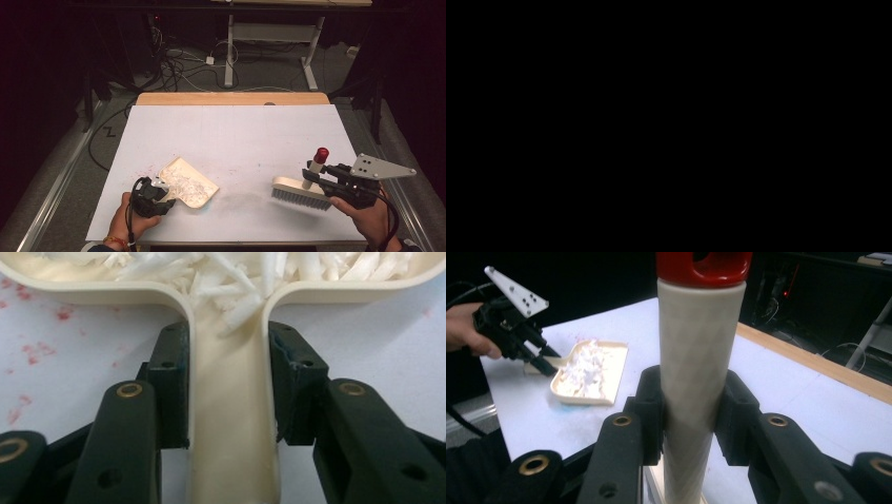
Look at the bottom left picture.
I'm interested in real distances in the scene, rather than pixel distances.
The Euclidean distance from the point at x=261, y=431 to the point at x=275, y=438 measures 7 millimetres.
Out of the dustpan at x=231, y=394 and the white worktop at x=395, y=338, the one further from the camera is the white worktop.
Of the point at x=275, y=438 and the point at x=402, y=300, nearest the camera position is the point at x=275, y=438.
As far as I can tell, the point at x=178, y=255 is 94 millimetres from the camera.
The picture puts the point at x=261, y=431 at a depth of 92 millimetres.
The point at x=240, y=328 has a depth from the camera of 98 millimetres.
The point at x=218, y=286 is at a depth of 95 millimetres.
